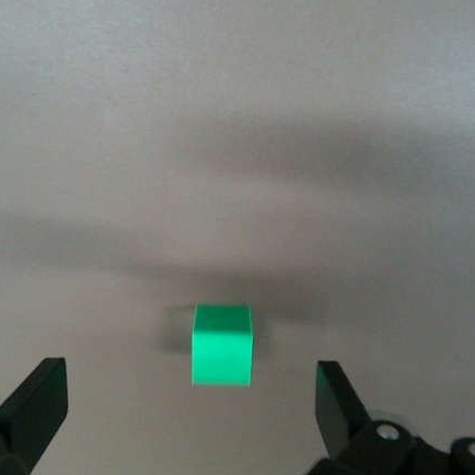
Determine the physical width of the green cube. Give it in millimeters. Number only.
32
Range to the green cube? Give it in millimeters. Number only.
222
